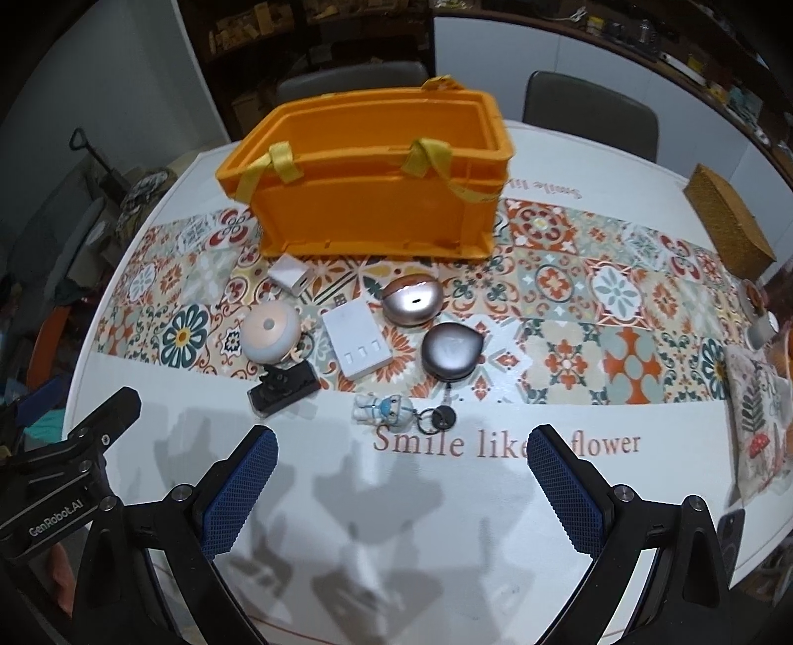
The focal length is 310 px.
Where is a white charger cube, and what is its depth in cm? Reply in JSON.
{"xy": [362, 350], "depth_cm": 28.6}
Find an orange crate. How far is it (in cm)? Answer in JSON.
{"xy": [353, 200], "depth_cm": 27.5}
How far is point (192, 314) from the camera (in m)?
0.343
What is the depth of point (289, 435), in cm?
27.0
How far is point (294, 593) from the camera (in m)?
0.202
